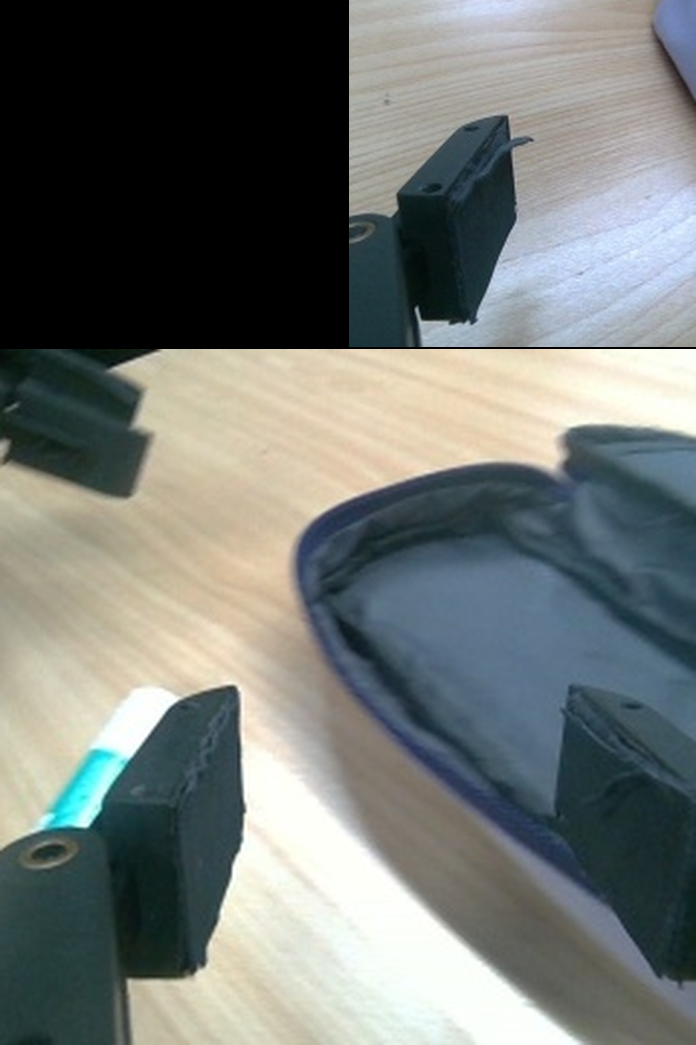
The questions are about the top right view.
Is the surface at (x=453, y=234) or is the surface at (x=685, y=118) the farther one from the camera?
surface at (x=685, y=118)

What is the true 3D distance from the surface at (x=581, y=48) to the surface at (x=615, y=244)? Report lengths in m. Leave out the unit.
0.100

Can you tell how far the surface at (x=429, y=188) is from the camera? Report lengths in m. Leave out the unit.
0.075

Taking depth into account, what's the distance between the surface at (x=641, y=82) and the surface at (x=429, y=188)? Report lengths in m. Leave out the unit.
0.143

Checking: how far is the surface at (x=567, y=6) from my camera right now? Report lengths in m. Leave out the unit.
0.220

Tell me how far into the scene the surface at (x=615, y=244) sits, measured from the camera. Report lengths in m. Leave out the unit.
0.153

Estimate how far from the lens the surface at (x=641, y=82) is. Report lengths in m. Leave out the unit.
0.192

